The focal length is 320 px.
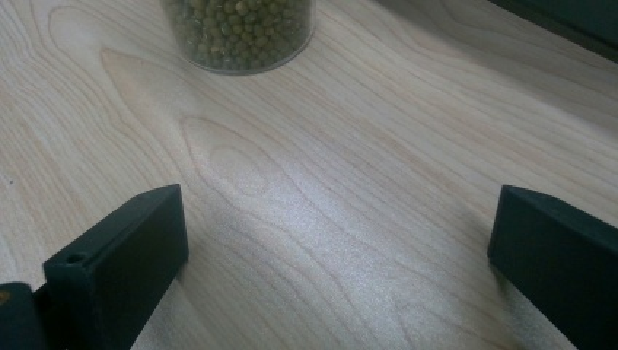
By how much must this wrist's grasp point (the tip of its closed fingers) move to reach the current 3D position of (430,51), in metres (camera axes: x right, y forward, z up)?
(0.039, 0.011, 0.055)

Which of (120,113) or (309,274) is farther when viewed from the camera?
(120,113)

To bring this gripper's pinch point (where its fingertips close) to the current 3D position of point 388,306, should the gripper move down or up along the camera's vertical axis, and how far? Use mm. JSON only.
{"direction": "down", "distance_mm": 27}

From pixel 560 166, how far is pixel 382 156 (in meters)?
0.06

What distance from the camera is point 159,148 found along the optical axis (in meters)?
0.10

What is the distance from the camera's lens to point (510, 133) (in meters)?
0.10

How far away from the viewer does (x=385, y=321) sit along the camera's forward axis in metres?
0.08

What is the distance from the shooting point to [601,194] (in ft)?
0.31

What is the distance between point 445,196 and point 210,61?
0.09 metres

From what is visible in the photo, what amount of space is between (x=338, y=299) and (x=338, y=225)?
0.02 metres

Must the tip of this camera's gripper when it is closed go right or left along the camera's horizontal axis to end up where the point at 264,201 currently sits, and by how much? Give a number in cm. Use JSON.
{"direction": "left", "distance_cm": 2.2}

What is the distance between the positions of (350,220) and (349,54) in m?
0.07

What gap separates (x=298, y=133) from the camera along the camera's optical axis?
4.20 inches

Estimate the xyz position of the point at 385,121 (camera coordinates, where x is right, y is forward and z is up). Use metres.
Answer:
(0.026, 0.108, 0.018)

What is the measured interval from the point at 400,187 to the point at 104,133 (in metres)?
0.10

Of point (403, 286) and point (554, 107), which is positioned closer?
point (403, 286)

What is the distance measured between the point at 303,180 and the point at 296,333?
43 mm

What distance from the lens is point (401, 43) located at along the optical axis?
0.13 metres

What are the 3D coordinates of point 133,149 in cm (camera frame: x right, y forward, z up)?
(-5.8, 10.5, 0.9)

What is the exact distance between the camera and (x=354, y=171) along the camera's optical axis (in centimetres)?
10.0

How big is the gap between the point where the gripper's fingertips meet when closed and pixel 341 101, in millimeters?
33

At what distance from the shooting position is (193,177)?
100 mm

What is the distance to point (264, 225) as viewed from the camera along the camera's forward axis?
0.09 meters

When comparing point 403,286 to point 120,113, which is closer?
point 403,286

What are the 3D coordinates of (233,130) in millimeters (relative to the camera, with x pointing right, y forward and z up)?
(-25, 108, 15)
